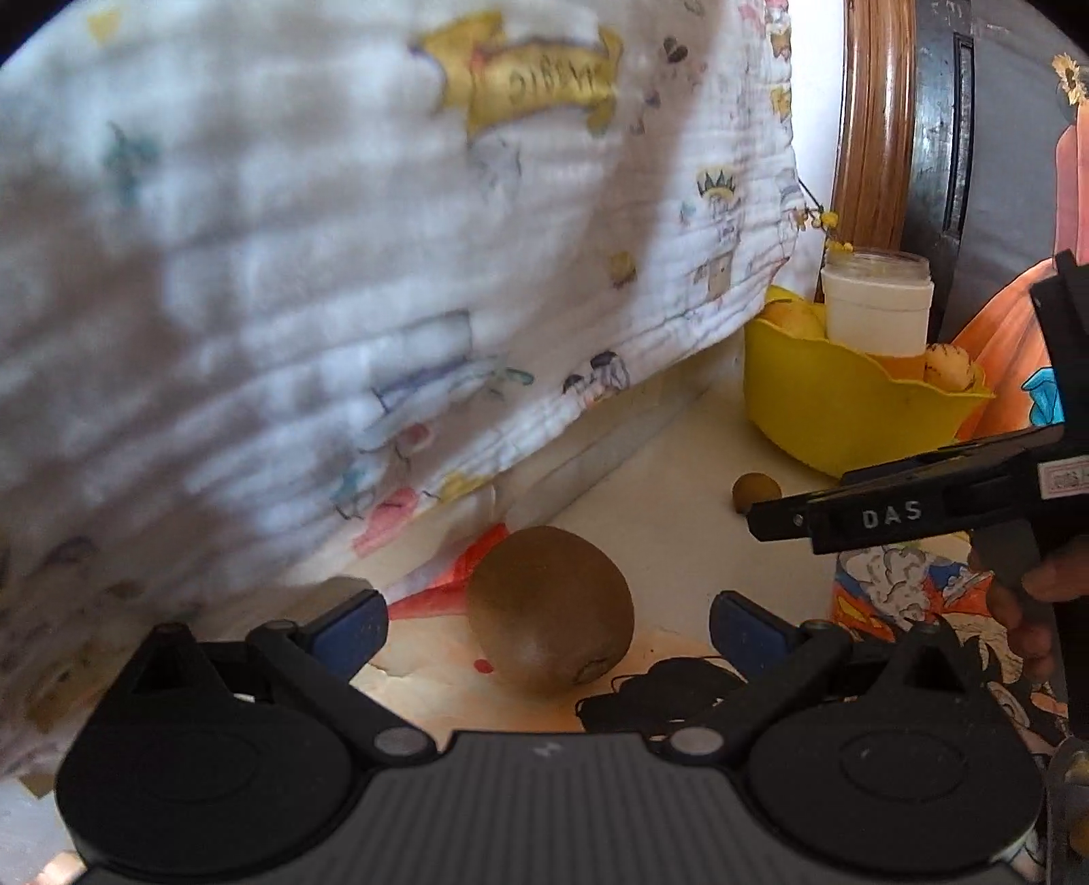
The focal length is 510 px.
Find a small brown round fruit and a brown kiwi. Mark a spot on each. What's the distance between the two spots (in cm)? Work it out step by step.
Small brown round fruit: at (754, 487), depth ≈ 27.4 cm
Brown kiwi: at (550, 603), depth ≈ 15.9 cm
Difference across the image ≈ 12.2 cm
Depth difference = 27.4 − 15.9 = 11.5 cm
Straight-line distance = √(difference across the image² + depth difference²) = √(12.2² + 11.5²) = 16.8 cm
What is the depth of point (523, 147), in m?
0.073
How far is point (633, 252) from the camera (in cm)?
19.5
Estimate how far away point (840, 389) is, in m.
0.264
